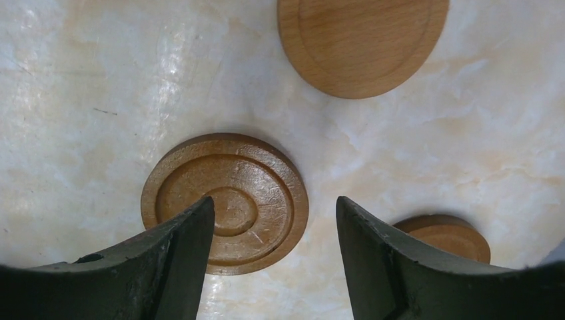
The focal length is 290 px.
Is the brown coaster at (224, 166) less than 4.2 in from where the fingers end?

Yep

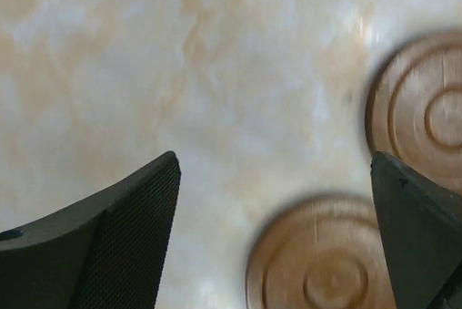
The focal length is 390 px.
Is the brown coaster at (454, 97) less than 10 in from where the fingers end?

Yep

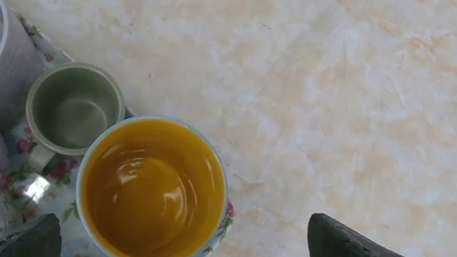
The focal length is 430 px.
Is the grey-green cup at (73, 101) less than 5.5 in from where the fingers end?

Nope

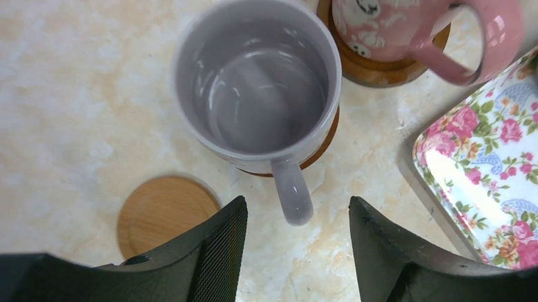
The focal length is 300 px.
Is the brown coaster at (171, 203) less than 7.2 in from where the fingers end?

Yep

